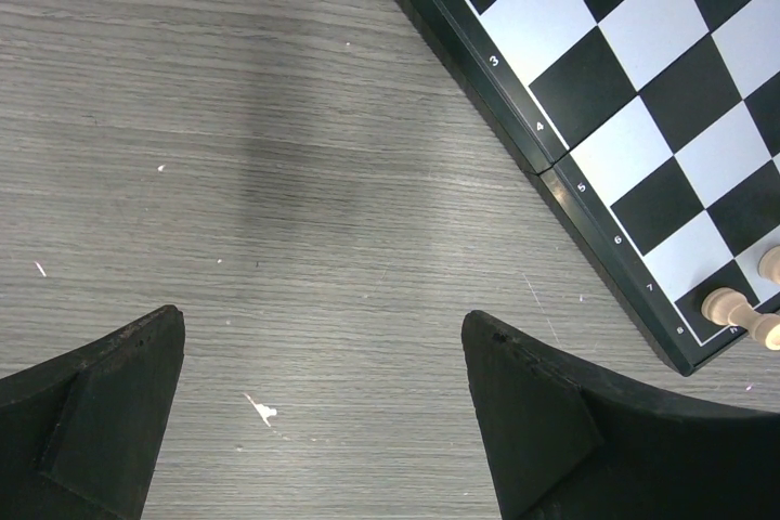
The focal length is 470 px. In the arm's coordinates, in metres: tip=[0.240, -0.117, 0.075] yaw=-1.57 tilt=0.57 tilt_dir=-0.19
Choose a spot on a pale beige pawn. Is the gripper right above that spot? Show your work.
Pale beige pawn: at (726, 308)
Spot straight below the gripper: (306, 260)
Offset right in the picture ≈ 0.187 m
Offset up in the picture ≈ -0.020 m
Picture right, in the arm's axes = (cos(yaw), sin(yaw)) = (cos(-1.57), sin(-1.57)) = (0.001, -1.000)
Picture up, in the arm's axes = (-sin(yaw), cos(yaw)) = (1.000, 0.001)
Move = offset right × picture right + offset up × picture up = 0.187 × (0.001, -1.000) + (-0.020) × (1.000, 0.001) = (-0.020, -0.187) m
Goal = tip + move = (0.240, -0.117) + (-0.020, -0.187) = (0.220, -0.304) m
Length of the move = √((-0.020)² + (-0.187)²) = 0.188 m
Lined up (within 0.02 m)? 0.188 ≥ 0.02, so no
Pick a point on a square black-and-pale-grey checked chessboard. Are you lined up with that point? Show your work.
Square black-and-pale-grey checked chessboard: at (627, 91)
Spot straight below the gripper: (306, 260)
Offset right in the picture ≈ 0.123 m
Offset up in the picture ≈ 0.071 m
Picture right, in the arm's axes = (cos(yaw), sin(yaw)) = (cos(-1.57), sin(-1.57)) = (0.001, -1.000)
Picture up, in the arm's axes = (-sin(yaw), cos(yaw)) = (1.000, 0.001)
Move = offset right × picture right + offset up × picture up = 0.123 × (0.001, -1.000) + 0.071 × (1.000, 0.001) = (0.071, -0.123) m
Goal = tip + move = (0.240, -0.117) + (0.071, -0.123) = (0.311, -0.240) m
Length of the move = √(0.071² + (-0.123)²) = 0.142 m
Lined up (within 0.02 m)? 0.142 ≥ 0.02, so no
